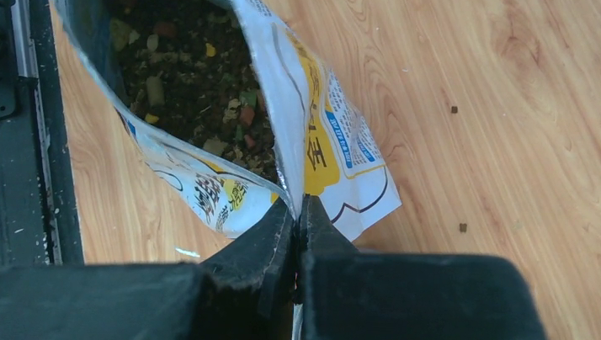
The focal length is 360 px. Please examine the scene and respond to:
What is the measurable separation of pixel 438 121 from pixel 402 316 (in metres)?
0.414

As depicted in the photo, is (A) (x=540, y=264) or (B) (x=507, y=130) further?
(B) (x=507, y=130)

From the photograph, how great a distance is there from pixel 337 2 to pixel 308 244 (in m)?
0.427

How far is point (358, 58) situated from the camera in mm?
431

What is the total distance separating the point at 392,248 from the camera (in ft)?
1.267

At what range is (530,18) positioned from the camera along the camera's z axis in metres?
0.426

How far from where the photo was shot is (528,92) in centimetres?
40.9

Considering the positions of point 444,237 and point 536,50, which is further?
point 536,50

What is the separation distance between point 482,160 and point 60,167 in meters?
0.499

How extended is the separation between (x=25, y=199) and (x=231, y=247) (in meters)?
0.446

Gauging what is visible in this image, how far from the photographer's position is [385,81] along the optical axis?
16.67 inches

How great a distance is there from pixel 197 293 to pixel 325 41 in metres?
0.438

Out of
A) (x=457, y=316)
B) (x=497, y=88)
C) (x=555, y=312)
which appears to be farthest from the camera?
(x=497, y=88)

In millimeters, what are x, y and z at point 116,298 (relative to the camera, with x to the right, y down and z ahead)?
(-17, 12, 33)

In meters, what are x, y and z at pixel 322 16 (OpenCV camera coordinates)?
(0.028, -0.193, 0.446)

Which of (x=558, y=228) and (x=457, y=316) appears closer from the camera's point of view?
(x=457, y=316)

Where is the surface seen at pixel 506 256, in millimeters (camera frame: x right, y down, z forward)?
(219, 92, 376)

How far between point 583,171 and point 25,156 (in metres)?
0.642

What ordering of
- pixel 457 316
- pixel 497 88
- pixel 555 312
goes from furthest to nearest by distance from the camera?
pixel 497 88 → pixel 555 312 → pixel 457 316

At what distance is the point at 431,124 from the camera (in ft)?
1.343

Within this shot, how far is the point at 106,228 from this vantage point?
412mm

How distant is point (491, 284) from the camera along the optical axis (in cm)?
3.3

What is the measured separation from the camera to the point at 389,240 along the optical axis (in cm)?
38.8
